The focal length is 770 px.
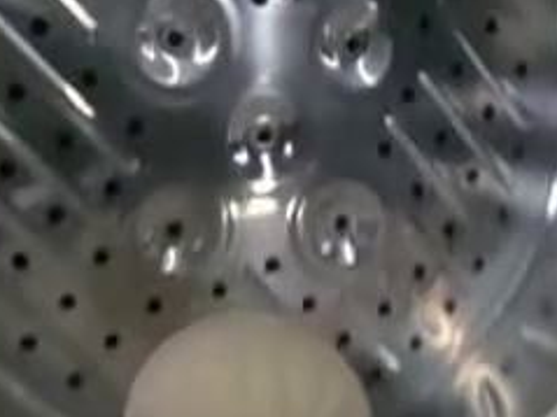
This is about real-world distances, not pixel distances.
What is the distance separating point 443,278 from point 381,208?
0.043 metres

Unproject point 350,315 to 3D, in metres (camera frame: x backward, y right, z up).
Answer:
(-0.316, 0.029, -0.044)

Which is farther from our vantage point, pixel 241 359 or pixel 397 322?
pixel 397 322

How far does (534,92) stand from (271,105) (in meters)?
0.108

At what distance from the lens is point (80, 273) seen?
28.7 cm

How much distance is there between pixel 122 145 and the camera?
0.285 meters

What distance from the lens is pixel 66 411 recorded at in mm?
287

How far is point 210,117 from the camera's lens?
0.963ft

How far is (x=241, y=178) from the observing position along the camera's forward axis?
0.980ft

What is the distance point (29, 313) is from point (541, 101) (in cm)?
21.9

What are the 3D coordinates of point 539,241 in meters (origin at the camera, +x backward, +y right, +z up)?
(-0.331, 0.110, -0.014)

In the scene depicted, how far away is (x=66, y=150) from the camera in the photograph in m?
0.280

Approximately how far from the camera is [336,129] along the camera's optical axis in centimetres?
30.7

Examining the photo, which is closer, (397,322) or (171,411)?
(171,411)

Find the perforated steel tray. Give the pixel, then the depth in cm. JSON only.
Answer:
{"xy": [264, 122], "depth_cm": 29.9}

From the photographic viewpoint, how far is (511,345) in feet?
1.060

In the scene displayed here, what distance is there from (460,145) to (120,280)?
148 millimetres

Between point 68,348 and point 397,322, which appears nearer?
point 68,348
